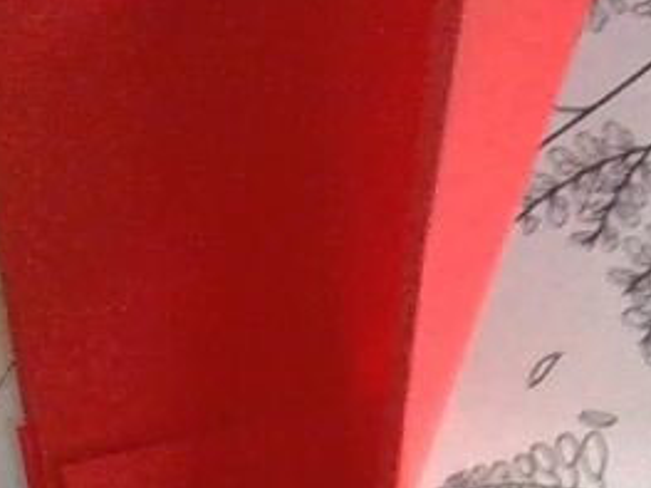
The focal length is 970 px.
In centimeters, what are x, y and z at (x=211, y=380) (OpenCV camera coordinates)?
(-1.1, 1.3, 9.4)

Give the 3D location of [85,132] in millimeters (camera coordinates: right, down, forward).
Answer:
(-24, -11, 100)

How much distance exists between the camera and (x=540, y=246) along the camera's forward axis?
0.110 metres

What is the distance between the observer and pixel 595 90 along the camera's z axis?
11.7cm

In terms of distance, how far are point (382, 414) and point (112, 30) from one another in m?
0.049

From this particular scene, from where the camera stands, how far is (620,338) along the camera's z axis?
108 mm

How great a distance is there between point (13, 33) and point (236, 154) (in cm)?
2.7

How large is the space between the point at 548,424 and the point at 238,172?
0.043m

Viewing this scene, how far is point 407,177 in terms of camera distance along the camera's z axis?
0.100 m

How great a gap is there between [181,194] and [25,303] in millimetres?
19

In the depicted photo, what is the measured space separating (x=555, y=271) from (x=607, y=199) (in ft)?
0.037

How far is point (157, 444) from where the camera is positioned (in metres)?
0.092

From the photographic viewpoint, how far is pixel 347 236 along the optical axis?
0.321 feet

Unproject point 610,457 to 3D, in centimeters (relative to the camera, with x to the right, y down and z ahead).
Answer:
(3.1, 2.3, 10.3)

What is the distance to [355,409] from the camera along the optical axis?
94 millimetres

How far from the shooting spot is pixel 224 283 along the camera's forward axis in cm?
9.6

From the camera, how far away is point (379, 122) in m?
0.101

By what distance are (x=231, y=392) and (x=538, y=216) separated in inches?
1.66
